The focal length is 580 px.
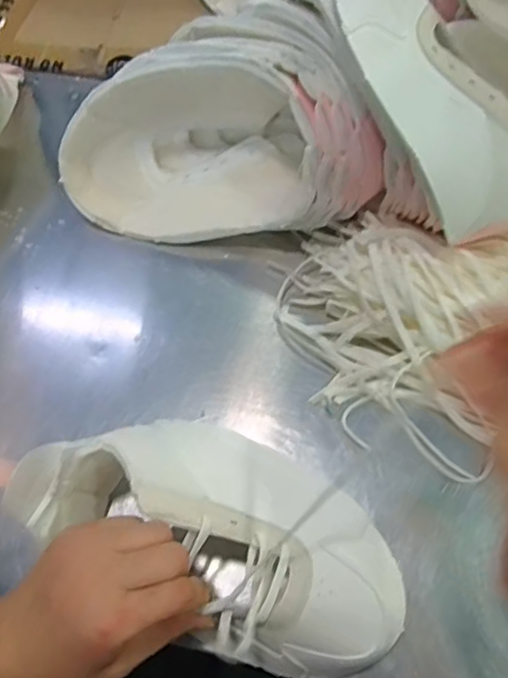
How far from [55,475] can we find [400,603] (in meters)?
0.227

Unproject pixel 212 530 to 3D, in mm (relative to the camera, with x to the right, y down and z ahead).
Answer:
(-25, 114, 341)

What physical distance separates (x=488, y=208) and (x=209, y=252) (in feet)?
0.741

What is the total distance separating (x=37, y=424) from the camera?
1.451ft

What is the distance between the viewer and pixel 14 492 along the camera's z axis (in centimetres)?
33.8

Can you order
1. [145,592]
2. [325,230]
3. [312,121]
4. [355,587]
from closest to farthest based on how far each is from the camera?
1. [145,592]
2. [355,587]
3. [312,121]
4. [325,230]

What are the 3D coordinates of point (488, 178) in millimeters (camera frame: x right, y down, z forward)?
(158, -108, 400)

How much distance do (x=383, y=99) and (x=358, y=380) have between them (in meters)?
0.196

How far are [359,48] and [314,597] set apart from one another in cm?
34.3

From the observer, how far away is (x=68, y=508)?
0.372m

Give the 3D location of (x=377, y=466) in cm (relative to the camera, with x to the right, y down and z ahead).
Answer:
(9.0, 9.3, 42.4)

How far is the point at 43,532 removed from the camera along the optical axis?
13.78 inches

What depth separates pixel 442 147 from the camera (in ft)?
1.296

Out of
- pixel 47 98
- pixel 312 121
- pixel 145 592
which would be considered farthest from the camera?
pixel 47 98

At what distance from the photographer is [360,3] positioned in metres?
0.386

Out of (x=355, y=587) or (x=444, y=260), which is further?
(x=444, y=260)

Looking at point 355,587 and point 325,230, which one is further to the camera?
point 325,230

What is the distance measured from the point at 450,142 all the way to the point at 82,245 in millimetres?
313

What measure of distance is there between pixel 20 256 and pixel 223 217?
0.184 meters

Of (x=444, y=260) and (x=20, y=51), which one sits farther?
(x=20, y=51)

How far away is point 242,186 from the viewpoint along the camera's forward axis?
1.638ft

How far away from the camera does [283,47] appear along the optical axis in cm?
43.3

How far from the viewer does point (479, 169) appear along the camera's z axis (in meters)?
0.399
